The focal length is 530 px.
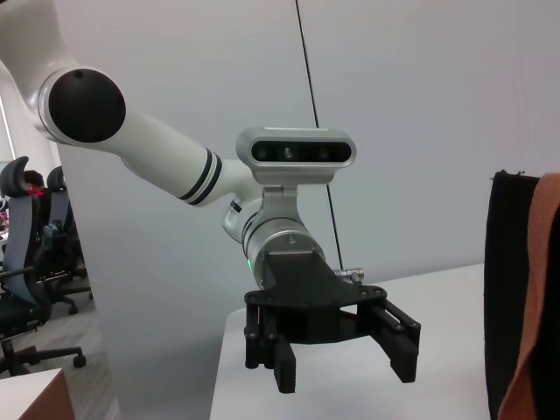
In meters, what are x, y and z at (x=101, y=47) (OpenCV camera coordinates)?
(-0.272, -0.242, 0.790)

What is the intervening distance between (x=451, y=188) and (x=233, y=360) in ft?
1.483

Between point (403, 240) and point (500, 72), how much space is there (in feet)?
0.988

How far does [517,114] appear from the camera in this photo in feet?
2.772

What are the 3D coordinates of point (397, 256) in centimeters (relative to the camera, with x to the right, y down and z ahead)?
(18.3, 7.5, 86.9)

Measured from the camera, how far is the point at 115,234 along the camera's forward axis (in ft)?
2.729

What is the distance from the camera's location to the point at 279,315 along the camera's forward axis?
0.336m

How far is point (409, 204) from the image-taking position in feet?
2.817

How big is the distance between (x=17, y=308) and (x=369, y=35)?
188.6 cm

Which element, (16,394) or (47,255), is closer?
(16,394)

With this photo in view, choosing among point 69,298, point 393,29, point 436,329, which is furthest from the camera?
point 69,298

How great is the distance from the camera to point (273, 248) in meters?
0.455

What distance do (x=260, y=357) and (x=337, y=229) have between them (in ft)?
1.807

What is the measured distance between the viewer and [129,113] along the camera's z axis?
468mm

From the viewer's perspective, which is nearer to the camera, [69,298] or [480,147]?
[480,147]

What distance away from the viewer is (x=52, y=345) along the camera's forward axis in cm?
303.6

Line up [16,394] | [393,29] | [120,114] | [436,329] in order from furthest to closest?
1. [16,394]
2. [393,29]
3. [436,329]
4. [120,114]

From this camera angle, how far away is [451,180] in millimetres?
857

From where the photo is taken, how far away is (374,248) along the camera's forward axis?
0.865 metres

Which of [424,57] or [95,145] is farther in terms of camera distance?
[424,57]

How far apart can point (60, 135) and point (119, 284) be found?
45.4 centimetres

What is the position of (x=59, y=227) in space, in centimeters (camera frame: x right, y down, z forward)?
(-155.6, 10.9, 367.8)

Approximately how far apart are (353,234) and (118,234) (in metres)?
0.372
